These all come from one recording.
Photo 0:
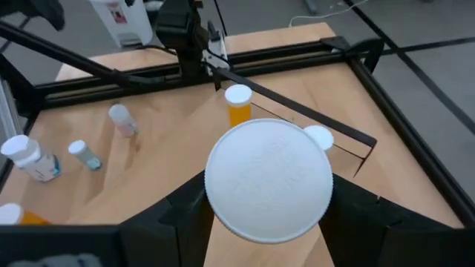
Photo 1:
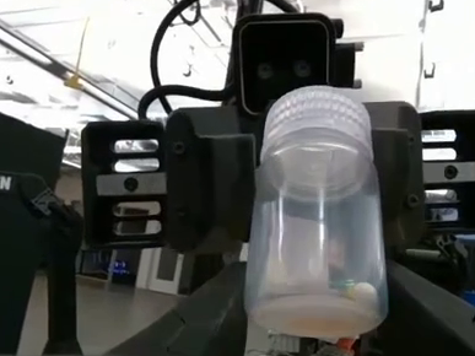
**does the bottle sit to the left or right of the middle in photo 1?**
right

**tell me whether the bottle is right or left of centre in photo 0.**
left

